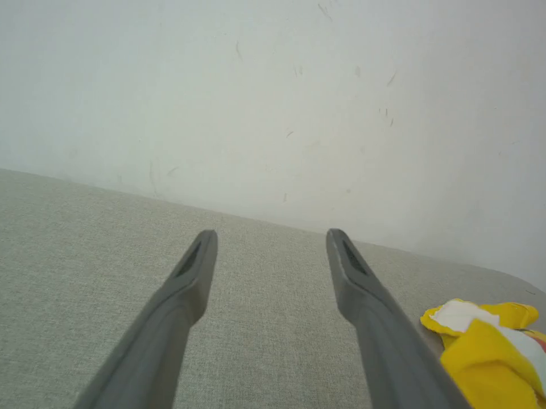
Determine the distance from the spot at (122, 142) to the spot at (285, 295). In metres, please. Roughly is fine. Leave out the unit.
0.43
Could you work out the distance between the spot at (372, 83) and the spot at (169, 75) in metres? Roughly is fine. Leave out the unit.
0.35
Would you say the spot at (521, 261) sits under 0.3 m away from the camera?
No.
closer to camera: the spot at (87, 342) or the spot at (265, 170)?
spot at (87, 342)
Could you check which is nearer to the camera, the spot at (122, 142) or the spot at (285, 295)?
spot at (285, 295)
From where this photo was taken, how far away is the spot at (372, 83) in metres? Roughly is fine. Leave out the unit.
0.49
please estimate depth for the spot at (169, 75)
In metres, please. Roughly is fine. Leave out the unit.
0.48
